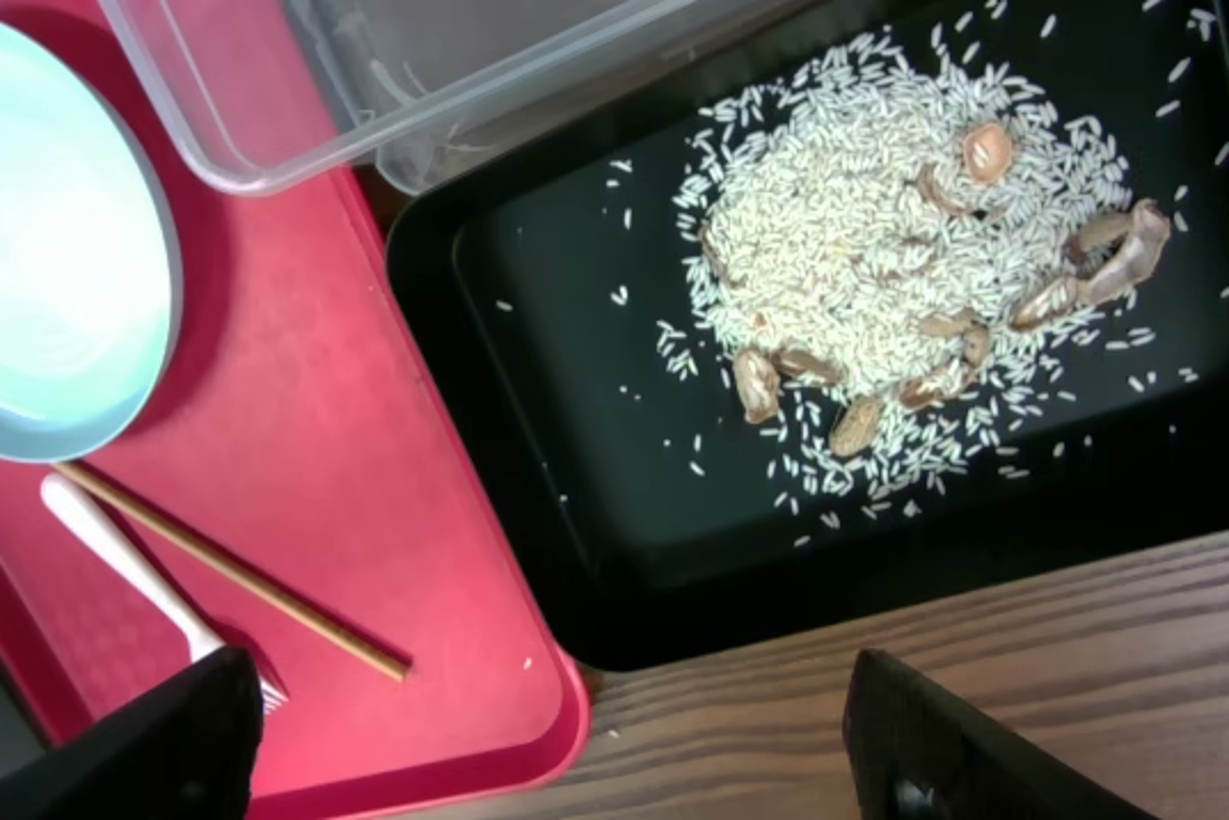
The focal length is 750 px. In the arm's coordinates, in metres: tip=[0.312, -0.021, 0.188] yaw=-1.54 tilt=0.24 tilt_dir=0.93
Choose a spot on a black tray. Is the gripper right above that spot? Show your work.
Black tray: at (667, 571)
Going straight down, the gripper lands at: (653, 364)
Offset right in the picture ~ 0.008 m
Offset up in the picture ~ -0.086 m
Picture right, in the arm's axes = (cos(yaw), sin(yaw)) = (cos(-1.54), sin(-1.54)) = (0.031, -1.000)
Picture up, in the arm's axes = (-sin(yaw), cos(yaw)) = (1.000, 0.031)
Move = offset right * picture right + offset up * picture up = 0.008 * (0.031, -1.000) + (-0.086) * (1.000, 0.031) = (-0.086, -0.011) m
Target = tip + move = (0.312, -0.021) + (-0.086, -0.011) = (0.226, -0.032) m
Distance to move = sqrt((-0.086)**2 + (-0.011)**2) = 0.087 m
Lined up (within 0.02 m)? 0.087 >= 0.02, so no
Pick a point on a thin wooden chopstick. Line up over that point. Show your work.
Thin wooden chopstick: at (72, 470)
Going straight down, the gripper lands at: (653, 364)
Offset right in the picture ~ -0.269 m
Offset up in the picture ~ -0.063 m
Picture right, in the arm's axes = (cos(yaw), sin(yaw)) = (cos(-1.54), sin(-1.54)) = (0.031, -1.000)
Picture up, in the arm's axes = (-sin(yaw), cos(yaw)) = (1.000, 0.031)
Move = offset right * picture right + offset up * picture up = -0.269 * (0.031, -1.000) + (-0.063) * (1.000, 0.031) = (-0.071, 0.267) m
Target = tip + move = (0.312, -0.021) + (-0.071, 0.267) = (0.241, 0.246) m
Distance to move = sqrt((-0.071)**2 + 0.267**2) = 0.276 m
Lined up before moving (within 0.02 m)? 0.276 >= 0.02, so no
